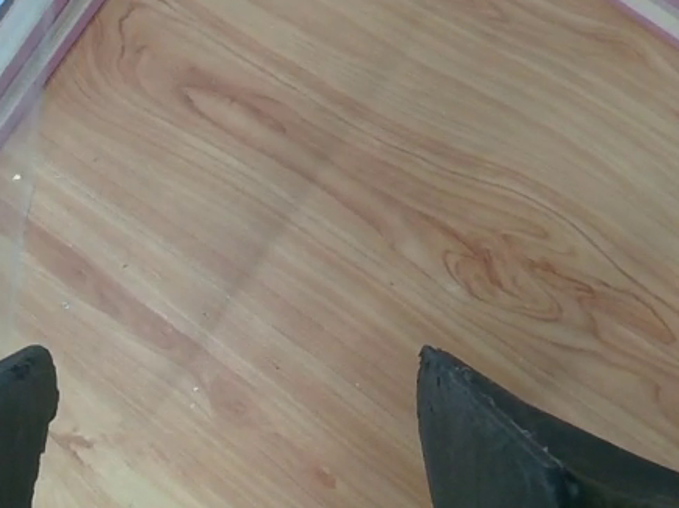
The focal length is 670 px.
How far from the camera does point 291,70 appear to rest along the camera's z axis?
270mm

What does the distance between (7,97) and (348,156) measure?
15.6cm

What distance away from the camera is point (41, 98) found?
0.935 ft

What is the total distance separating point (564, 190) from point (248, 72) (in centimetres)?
12.9

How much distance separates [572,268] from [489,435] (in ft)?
0.539

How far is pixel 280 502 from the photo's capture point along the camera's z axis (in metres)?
0.262

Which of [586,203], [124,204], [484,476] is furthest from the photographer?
[124,204]

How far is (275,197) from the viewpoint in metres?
0.269

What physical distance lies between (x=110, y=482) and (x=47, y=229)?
0.113 metres

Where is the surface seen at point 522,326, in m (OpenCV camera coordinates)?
(0.065, 0.027, 0.253)

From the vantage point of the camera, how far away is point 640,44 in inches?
9.94

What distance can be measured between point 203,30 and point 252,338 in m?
0.129

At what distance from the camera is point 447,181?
0.851ft

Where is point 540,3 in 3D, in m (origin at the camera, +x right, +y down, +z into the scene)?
(0.072, -0.091, 0.258)

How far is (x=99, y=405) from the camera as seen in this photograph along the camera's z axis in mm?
274

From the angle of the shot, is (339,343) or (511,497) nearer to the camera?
(511,497)

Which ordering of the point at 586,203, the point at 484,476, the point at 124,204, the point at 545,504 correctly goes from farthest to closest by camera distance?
the point at 124,204 → the point at 586,203 → the point at 484,476 → the point at 545,504

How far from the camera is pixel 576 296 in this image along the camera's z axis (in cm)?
25.1

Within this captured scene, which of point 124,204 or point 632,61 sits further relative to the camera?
point 124,204

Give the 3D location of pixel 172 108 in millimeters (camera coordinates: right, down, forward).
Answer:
(-70, -61, 276)

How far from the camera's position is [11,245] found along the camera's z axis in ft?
0.932

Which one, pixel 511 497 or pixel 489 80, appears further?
pixel 489 80

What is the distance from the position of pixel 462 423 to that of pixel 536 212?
155mm
